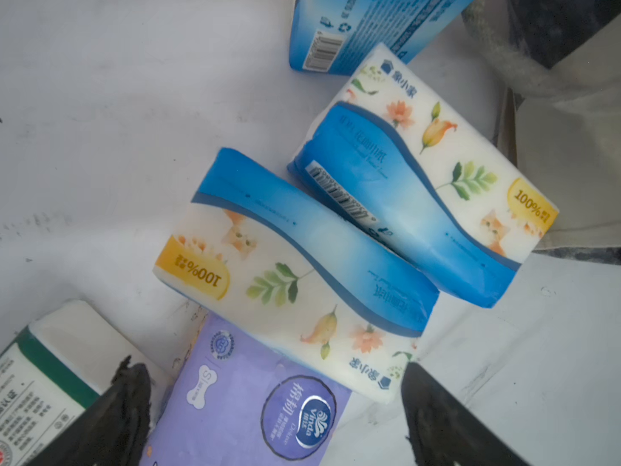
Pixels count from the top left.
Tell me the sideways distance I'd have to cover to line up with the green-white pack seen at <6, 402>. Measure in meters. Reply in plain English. Laterally, the green-white pack seen at <6, 402> lies away from the gripper tips by 0.144 m to the left.
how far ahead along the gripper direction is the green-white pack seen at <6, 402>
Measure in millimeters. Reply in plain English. The gripper's remaining advance to be level with the green-white pack seen at <6, 402> is 32 mm.
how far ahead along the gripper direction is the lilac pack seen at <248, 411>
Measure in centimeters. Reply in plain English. Only counting the approach direction, the lilac pack seen at <248, 411> is forward of the fingertip plane by 3.8 cm.
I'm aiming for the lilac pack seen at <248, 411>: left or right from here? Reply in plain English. With respect to the fingers, the lilac pack seen at <248, 411> is located on the left.
